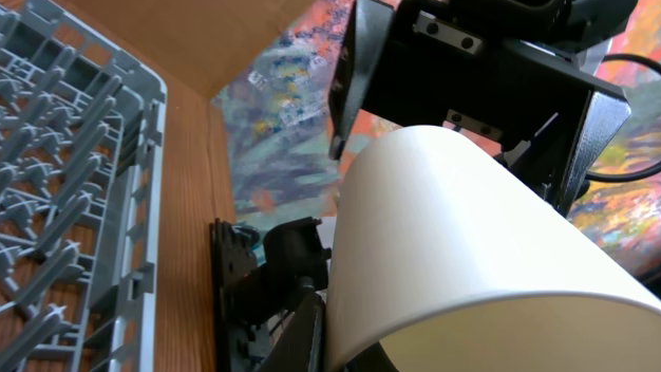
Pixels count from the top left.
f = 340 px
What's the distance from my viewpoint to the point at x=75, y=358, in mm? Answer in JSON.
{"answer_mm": 274}
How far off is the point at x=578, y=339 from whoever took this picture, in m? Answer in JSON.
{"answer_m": 0.087}
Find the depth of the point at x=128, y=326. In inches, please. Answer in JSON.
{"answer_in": 10.3}
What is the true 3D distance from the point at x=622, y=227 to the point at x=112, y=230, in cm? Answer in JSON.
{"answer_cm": 298.7}
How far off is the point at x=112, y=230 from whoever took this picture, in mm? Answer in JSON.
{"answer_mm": 348}
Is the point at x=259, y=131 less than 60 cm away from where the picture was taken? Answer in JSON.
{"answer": false}
